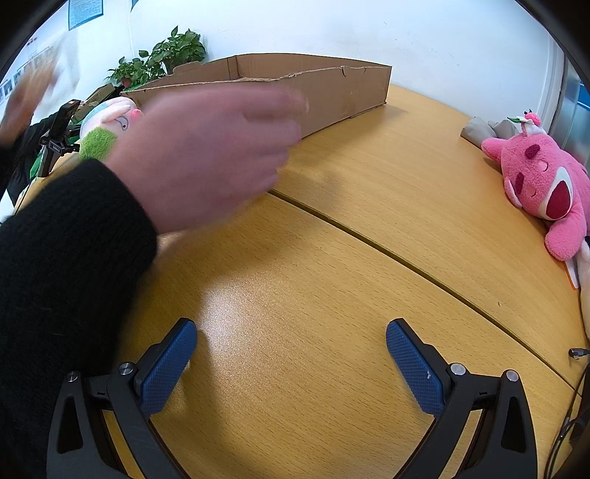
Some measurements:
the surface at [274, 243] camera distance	151 mm
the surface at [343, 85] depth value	224 mm
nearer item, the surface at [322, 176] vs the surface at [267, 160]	the surface at [267, 160]
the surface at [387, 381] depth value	97 mm
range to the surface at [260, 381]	100 mm
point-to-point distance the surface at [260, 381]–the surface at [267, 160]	130 mm
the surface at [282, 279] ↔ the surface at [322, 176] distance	109 mm
